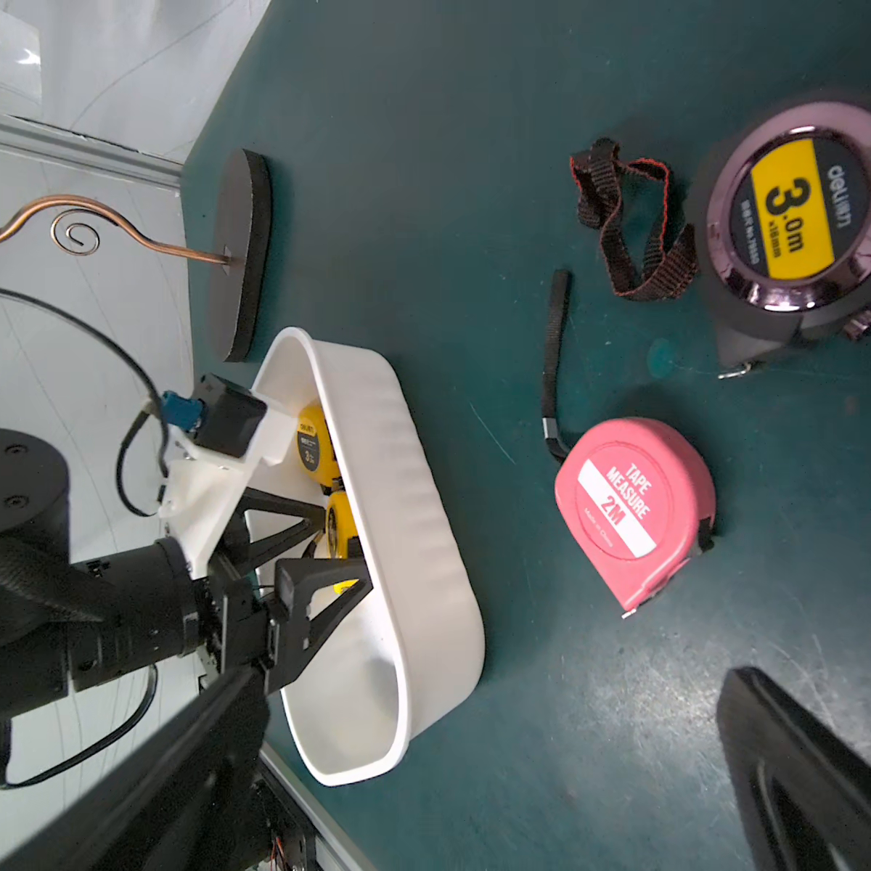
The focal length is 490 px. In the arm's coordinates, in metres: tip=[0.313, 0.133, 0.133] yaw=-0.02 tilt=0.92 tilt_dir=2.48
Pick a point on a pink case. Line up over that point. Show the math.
Pink case: at (636, 494)
Where the gripper would land: (725, 582)
Offset right in the picture ≈ -0.025 m
Offset up in the picture ≈ 0.031 m
Picture right, in the arm's axes = (cos(yaw), sin(yaw)) = (cos(-0.02), sin(-0.02)) = (1.000, -0.020)
Picture up, in the arm's axes = (-sin(yaw), cos(yaw)) = (0.020, 1.000)
Move = offset right × picture right + offset up × picture up = -0.025 × (1.000, -0.020) + 0.031 × (0.020, 1.000) = (-0.024, 0.032) m
Goal = tip + move = (0.313, 0.133) + (-0.024, 0.032) = (0.289, 0.165) m
Distance to move = √((-0.024)² + 0.032²) = 0.040 m
Lined up to begin with (within 0.02 m)? 0.040 ≥ 0.02, so no
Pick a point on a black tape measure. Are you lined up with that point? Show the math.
Black tape measure: at (811, 201)
Where the gripper would land: (725, 582)
Offset right in the picture ≈ 0.037 m
Offset up in the picture ≈ 0.109 m
Picture right, in the arm's axes = (cos(yaw), sin(yaw)) = (cos(-0.02), sin(-0.02)) = (1.000, -0.020)
Picture up, in the arm's axes = (-sin(yaw), cos(yaw)) = (0.020, 1.000)
Move = offset right × picture right + offset up × picture up = 0.037 × (1.000, -0.020) + 0.109 × (0.020, 1.000) = (0.039, 0.108) m
Goal = tip + move = (0.313, 0.133) + (0.039, 0.108) = (0.352, 0.241) m
Distance to move = √(0.039² + 0.108²) = 0.115 m
Lined up (within 0.02 m)? 0.115 ≥ 0.02, so no
